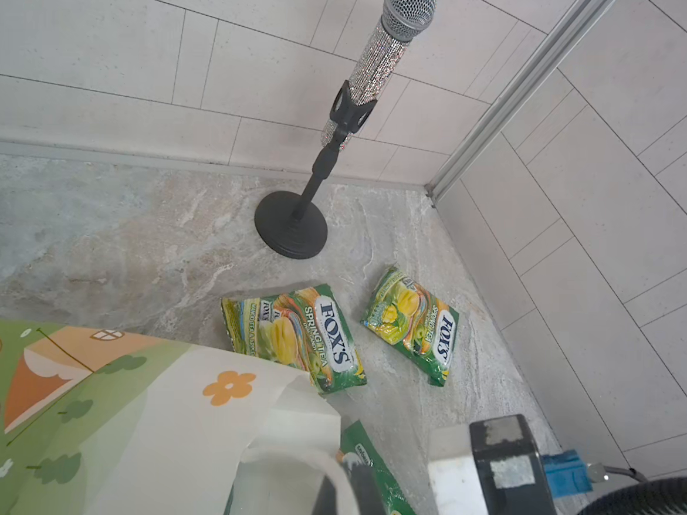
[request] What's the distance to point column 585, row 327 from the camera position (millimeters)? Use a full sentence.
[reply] Relative to the camera, point column 585, row 327 sits at a depth of 635 mm.
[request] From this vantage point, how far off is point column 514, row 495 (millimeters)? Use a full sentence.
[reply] From where the picture was taken, point column 514, row 495 is about 173 mm away.
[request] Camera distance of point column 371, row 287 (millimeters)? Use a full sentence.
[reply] From the lens, point column 371, row 287 is about 591 mm away.
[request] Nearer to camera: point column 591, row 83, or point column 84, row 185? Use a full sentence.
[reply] Point column 591, row 83 and point column 84, row 185 differ in depth, and the closer of them is point column 84, row 185.
